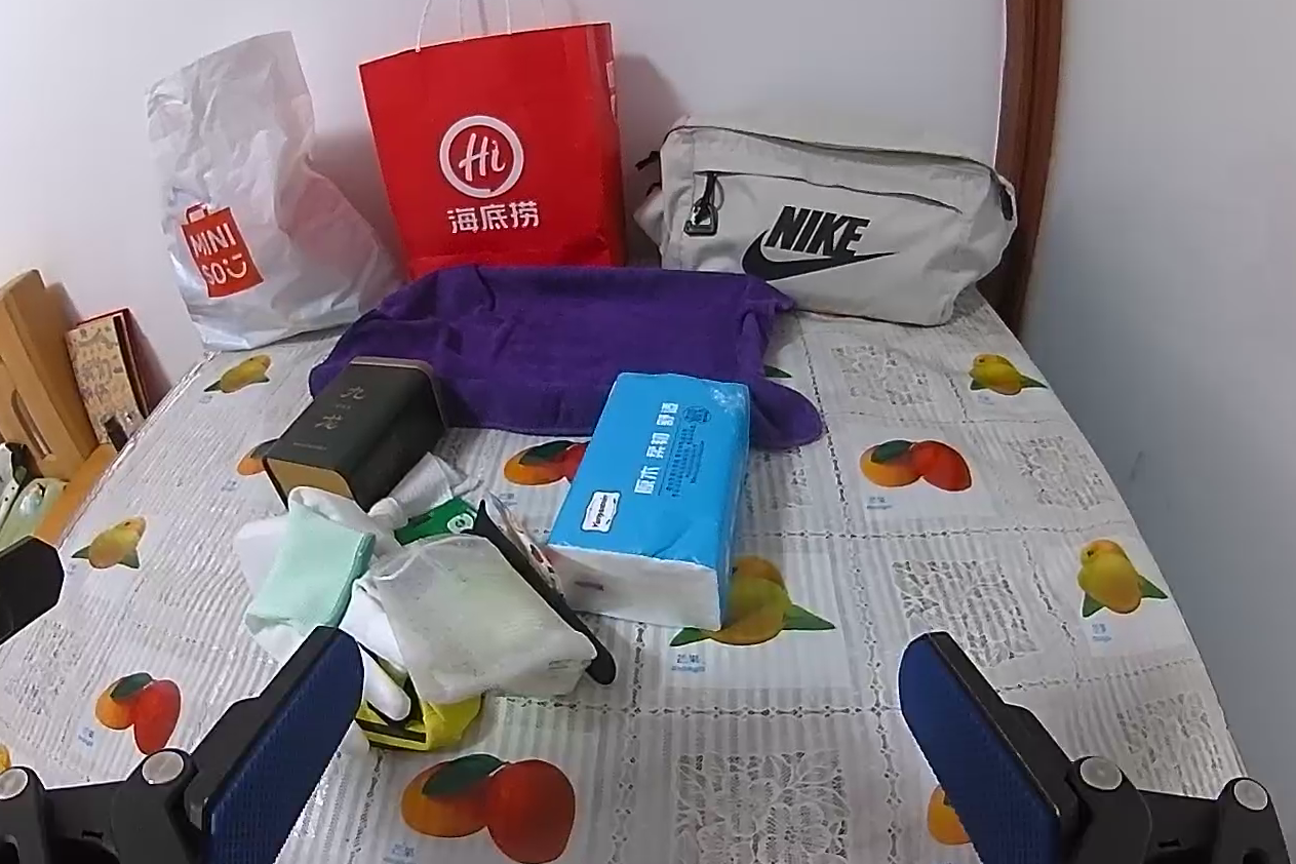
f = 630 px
If the image were wrongly displayed as its mirror image, which way would one look from the grey Nike pouch to find the blue tissue pack, right or left? Answer: right
Would shoving the grey Nike pouch rightward bring it closer to the middle of the picture? Answer: no
Comparing closeness to the camera, which of these claims is accurate: the grey Nike pouch is nearer or the blue tissue pack is nearer? Answer: the blue tissue pack is nearer
For which would a laser rangefinder at the camera measure a shorter light flight time: the grey Nike pouch or the blue tissue pack? Answer: the blue tissue pack
